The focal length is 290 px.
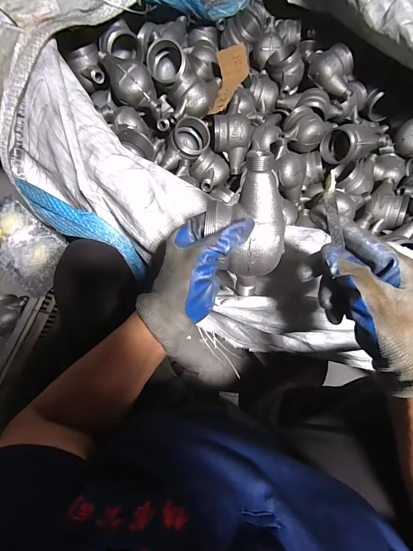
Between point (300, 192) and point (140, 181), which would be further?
point (300, 192)

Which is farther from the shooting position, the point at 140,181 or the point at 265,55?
the point at 265,55

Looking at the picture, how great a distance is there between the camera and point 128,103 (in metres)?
0.580

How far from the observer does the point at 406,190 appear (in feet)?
2.037

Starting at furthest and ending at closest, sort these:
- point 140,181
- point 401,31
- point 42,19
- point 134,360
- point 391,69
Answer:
point 391,69
point 401,31
point 42,19
point 140,181
point 134,360

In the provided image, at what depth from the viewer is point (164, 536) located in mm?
152

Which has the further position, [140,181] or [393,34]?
[393,34]

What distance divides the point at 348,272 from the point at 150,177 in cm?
31.2

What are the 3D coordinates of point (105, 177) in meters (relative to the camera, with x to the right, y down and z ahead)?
(-0.149, -0.144, 0.422)

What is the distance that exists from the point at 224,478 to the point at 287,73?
2.782ft

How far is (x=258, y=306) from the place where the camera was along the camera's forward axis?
403 mm

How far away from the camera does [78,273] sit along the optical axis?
1.262ft

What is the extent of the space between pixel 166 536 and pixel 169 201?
1.224 feet

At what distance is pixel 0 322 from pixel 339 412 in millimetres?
795

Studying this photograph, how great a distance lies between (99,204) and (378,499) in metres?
0.514

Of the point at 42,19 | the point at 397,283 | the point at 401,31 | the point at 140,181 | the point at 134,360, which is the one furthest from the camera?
the point at 401,31

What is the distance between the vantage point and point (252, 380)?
75.0 centimetres

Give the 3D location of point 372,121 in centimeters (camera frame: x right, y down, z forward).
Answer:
(43.9, -40.7, 75.8)

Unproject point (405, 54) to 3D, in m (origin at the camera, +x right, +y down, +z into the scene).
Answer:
(0.400, -0.445, 0.576)

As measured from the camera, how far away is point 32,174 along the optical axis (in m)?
0.572

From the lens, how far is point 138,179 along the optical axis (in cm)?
42.3

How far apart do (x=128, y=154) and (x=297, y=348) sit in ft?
1.579

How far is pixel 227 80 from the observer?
0.666m
